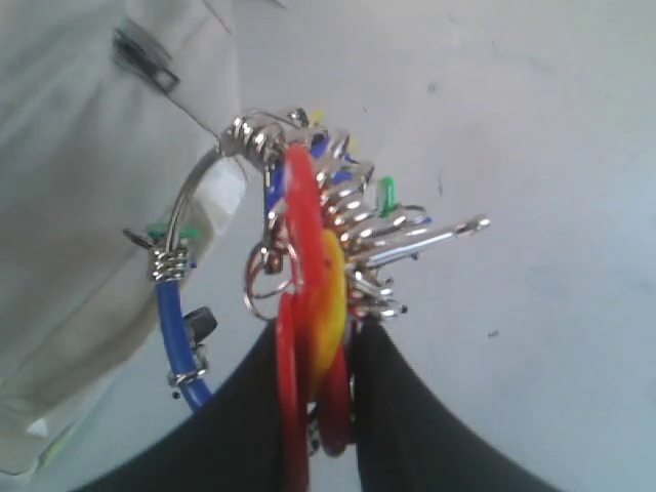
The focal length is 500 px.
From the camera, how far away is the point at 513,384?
31.9 cm

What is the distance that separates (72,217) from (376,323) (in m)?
0.197

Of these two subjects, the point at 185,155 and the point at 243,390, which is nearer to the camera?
the point at 243,390

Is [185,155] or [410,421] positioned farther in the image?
[185,155]

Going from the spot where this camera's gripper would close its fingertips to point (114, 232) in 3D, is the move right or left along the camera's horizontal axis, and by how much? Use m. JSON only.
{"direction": "left", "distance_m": 0.109}

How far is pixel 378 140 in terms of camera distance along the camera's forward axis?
0.333 m

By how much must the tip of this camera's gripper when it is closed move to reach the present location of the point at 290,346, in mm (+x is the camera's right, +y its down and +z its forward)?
(-6, -8, -23)

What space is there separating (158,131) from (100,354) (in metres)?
0.123

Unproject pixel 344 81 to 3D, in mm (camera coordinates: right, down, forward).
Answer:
(12, -95, 336)

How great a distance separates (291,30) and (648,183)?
0.262m

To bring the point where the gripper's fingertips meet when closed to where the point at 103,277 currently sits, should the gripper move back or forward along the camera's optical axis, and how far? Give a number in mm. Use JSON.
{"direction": "forward", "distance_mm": 145}

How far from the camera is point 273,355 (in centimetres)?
9.6

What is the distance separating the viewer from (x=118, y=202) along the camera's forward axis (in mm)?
263

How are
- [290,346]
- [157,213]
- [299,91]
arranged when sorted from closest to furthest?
1. [290,346]
2. [157,213]
3. [299,91]

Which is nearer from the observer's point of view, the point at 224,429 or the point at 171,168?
the point at 224,429

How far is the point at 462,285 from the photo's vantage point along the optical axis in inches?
12.78

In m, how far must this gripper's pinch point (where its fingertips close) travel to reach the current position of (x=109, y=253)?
0.183

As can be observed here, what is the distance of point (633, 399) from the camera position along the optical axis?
1.066 feet

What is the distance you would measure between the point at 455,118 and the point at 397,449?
0.981ft

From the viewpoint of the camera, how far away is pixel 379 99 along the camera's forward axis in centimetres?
33.7

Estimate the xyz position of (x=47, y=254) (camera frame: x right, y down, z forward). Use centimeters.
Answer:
(-13.7, 1.5, 25.1)

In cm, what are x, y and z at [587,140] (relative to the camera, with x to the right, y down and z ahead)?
(17.7, -5.6, 34.6)

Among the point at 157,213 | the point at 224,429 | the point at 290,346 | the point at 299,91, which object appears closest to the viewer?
the point at 224,429

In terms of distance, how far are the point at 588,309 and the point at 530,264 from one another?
0.047m

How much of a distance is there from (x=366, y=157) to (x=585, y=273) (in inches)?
6.38

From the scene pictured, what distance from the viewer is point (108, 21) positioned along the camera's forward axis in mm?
253

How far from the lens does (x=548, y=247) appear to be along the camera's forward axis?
0.333 meters
